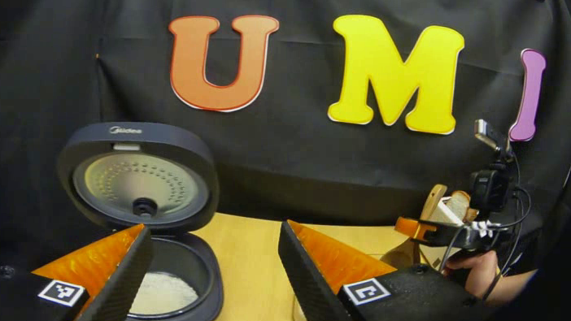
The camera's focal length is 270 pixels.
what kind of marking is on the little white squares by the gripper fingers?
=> black and white fiducial tag patterns
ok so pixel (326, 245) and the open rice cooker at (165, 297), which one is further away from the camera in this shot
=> The open rice cooker at (165, 297).
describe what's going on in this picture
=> a gripper with orange fingers is held over a light wooden table, with an open rice cooker on the left. another gripper-like device with cables is on the right, with a hand near it. behind it all is a black cloth with big colorful letters on it.
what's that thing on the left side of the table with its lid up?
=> a rice cooker
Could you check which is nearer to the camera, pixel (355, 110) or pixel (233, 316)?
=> Pixel (233, 316).
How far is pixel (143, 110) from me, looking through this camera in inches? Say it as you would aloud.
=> Twenty-six inches.
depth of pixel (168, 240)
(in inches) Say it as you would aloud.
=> Fifteen inches.
